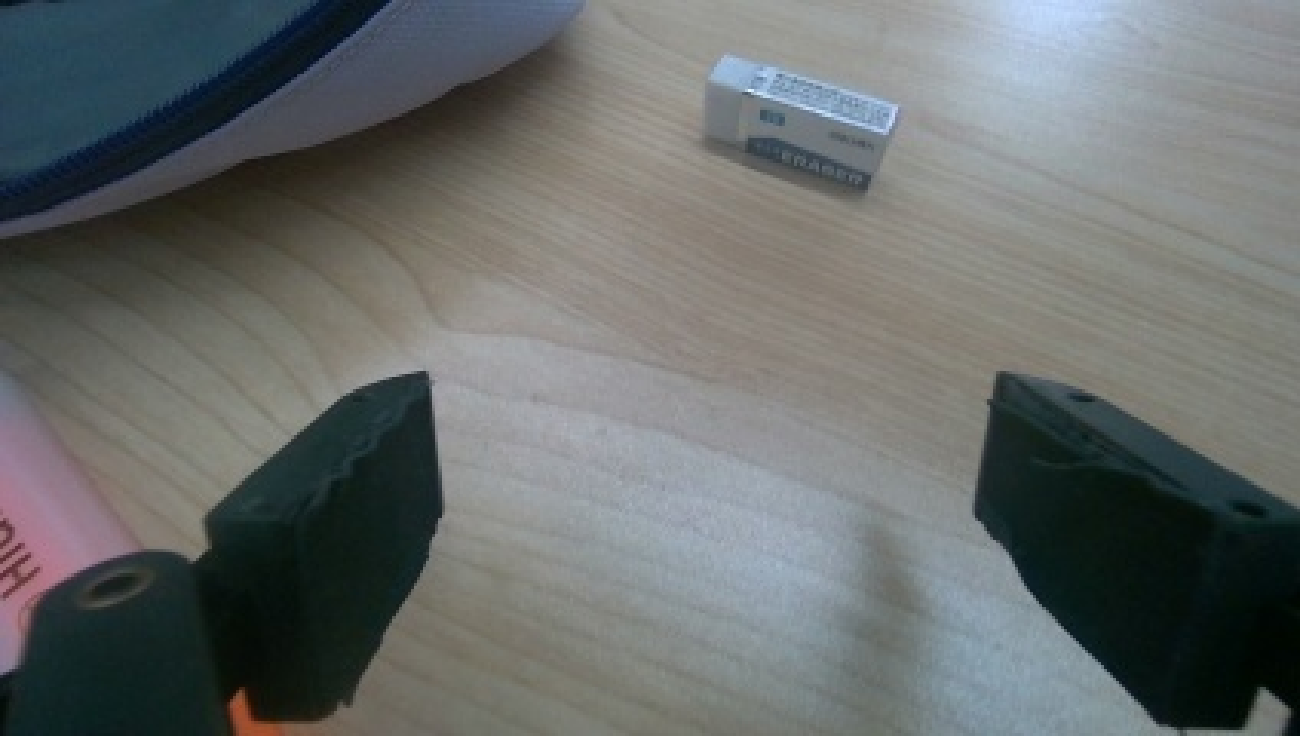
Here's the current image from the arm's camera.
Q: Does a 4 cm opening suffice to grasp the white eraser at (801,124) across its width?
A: Yep.
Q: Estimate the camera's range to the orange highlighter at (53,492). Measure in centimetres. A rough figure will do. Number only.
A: 11
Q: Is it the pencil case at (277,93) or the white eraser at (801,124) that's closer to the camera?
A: pencil case
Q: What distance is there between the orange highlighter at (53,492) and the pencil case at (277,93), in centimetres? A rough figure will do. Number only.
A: 8
